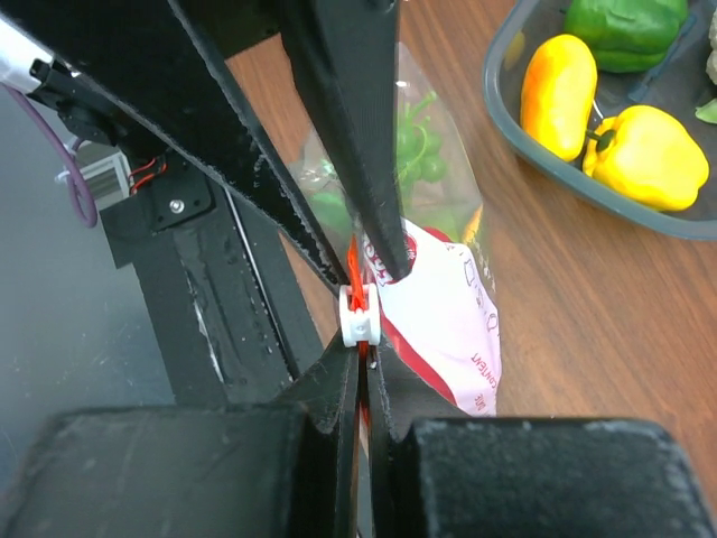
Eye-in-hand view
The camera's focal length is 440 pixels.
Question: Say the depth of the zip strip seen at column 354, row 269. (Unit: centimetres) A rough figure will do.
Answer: approx. 12 cm

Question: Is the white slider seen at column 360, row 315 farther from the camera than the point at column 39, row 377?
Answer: no

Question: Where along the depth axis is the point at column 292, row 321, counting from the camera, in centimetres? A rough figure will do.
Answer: approx. 42 cm

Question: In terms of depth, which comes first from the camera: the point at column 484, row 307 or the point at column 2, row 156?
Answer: the point at column 484, row 307

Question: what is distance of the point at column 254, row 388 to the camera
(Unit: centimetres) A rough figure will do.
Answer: approx. 41 cm

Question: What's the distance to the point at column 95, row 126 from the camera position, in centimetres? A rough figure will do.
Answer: approx. 34 cm

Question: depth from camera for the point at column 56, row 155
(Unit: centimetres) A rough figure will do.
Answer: approx. 47 cm

